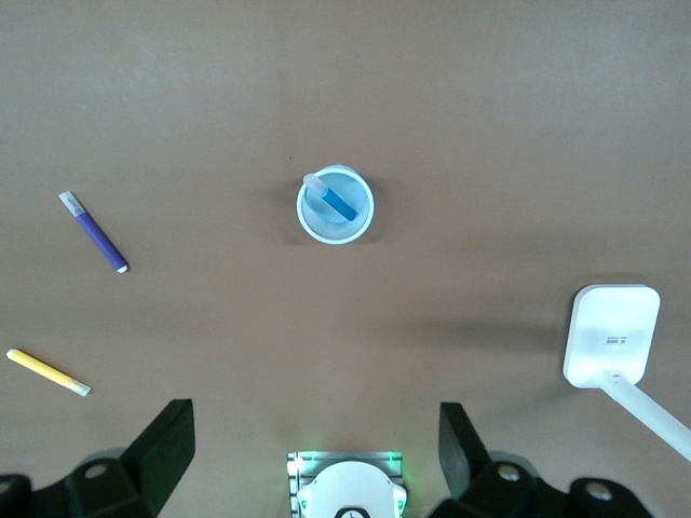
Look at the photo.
Seen from the camera, the blue cup at pixel x=336, y=206 lies at a depth of 541 millimetres.
The spot at pixel x=672, y=114 sits 546 millimetres from the camera.
Measured from the camera, the farther of the spot at pixel x=145, y=26 and the spot at pixel x=597, y=356 is the spot at pixel x=597, y=356.
The depth of the spot at pixel x=241, y=350 is 651 millimetres.
The spot at pixel x=189, y=266 is at a depth of 612 millimetres.
The z-distance from the camera to the spot at pixel x=493, y=350 is 647 millimetres.
Between the spot at pixel x=672, y=114 and the blue cup at pixel x=336, y=206, the distance is 460 millimetres.
